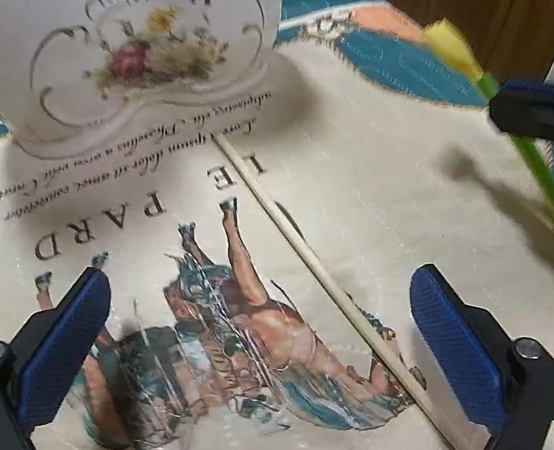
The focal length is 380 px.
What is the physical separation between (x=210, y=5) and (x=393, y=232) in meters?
0.126

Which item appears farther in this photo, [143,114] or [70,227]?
[143,114]

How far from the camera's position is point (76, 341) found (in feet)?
0.288

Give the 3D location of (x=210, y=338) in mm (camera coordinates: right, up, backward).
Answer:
(-23, -41, -129)

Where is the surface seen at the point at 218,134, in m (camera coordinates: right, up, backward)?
(-0.030, 0.045, -0.185)

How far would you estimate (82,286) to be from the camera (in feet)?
0.318

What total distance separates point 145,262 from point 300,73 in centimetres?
14.6

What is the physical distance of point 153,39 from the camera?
0.483ft

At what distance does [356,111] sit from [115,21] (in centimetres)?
13.2

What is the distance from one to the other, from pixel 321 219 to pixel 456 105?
4.82 inches

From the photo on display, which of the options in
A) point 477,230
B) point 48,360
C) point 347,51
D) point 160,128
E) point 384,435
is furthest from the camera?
point 347,51

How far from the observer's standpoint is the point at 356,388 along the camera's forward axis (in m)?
0.120

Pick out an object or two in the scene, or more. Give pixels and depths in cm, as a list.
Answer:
- printed horse mat (150, 196): 16.2 cm
- white ceramic double-pot utensil holder (113, 23): 13.0 cm

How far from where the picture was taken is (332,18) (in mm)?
253

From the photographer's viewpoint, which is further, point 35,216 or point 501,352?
point 35,216

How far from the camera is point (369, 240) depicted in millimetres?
153

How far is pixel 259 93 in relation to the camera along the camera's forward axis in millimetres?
204

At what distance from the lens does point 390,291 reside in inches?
5.55
